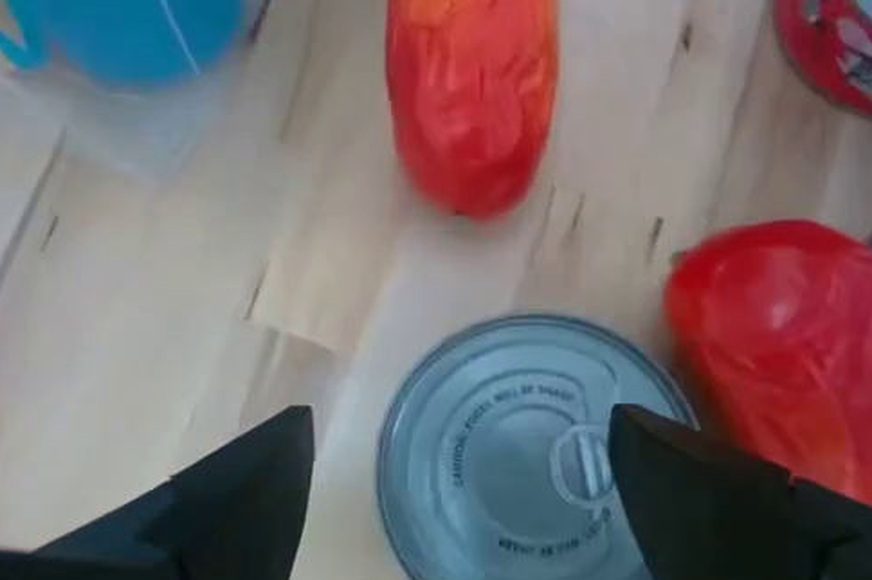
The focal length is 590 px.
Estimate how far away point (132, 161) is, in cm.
21.1
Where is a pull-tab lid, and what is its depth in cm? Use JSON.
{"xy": [507, 525], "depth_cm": 15.2}
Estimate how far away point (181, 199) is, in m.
0.207
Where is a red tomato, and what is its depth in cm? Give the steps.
Pixel: (471, 47)
Endpoints: (391, 109), (552, 109)
Apparent size = 552 - 391 = 161 px
Real size ≈ 4.6 cm
Depth = focal length * real size / apparent size = 590 * 4.6 / 161 = 16.9 cm
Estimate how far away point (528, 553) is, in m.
0.151
